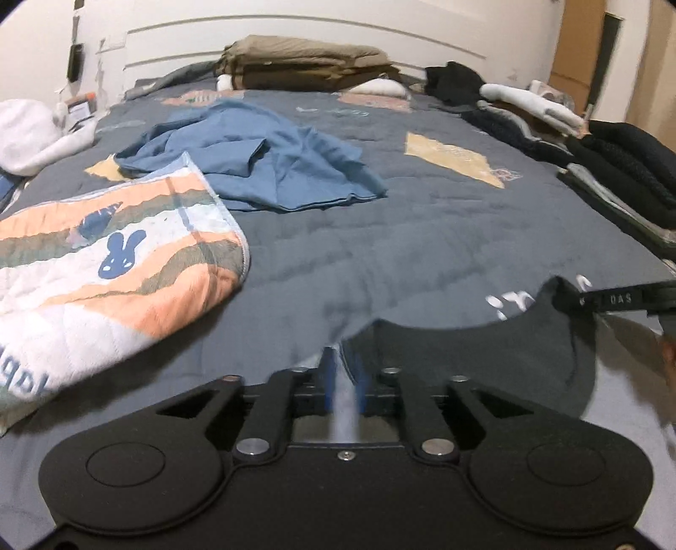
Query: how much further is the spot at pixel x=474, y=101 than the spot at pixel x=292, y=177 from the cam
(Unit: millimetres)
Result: Approx. 694 millimetres
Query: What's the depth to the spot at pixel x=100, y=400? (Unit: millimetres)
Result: Approx. 128 millimetres
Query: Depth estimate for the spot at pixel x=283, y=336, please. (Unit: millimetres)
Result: Approx. 192 millimetres
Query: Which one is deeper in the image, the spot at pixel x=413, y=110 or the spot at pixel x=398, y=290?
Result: The spot at pixel x=413, y=110
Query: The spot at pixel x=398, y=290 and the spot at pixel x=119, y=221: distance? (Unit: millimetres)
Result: Approx. 256 millimetres
